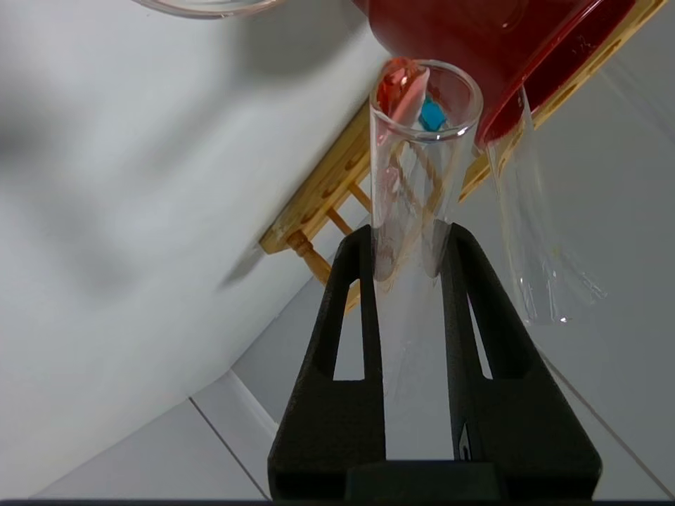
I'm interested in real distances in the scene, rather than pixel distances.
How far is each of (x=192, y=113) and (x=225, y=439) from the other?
594mm

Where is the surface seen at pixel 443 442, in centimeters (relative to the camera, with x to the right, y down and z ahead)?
(13.6, 24.2, 57.2)

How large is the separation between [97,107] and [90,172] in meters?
0.031

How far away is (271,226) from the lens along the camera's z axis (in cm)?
35.9

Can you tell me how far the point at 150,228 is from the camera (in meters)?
0.241

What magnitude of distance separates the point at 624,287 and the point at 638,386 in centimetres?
10.6

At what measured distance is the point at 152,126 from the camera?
182mm

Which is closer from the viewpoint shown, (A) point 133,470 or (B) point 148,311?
(B) point 148,311

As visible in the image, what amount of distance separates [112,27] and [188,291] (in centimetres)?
23.9

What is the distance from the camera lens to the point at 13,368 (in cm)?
25.6

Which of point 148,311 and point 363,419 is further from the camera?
point 148,311

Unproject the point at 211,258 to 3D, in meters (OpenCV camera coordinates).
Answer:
(-0.088, 0.004, 0.330)

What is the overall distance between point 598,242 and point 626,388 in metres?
0.158

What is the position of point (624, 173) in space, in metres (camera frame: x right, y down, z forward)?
(0.273, -0.075, 0.417)

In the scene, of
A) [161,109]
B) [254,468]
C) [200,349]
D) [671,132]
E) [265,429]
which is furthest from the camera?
[265,429]

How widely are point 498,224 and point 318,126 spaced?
0.278 meters

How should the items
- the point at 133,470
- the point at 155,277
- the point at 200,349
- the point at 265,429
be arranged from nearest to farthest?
the point at 155,277 < the point at 200,349 < the point at 133,470 < the point at 265,429

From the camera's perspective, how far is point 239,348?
675 millimetres

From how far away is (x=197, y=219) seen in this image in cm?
27.0

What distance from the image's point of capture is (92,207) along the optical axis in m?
0.196

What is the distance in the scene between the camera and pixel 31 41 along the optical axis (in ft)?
0.412

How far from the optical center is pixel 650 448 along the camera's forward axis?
453 millimetres

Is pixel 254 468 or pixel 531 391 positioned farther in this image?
pixel 254 468
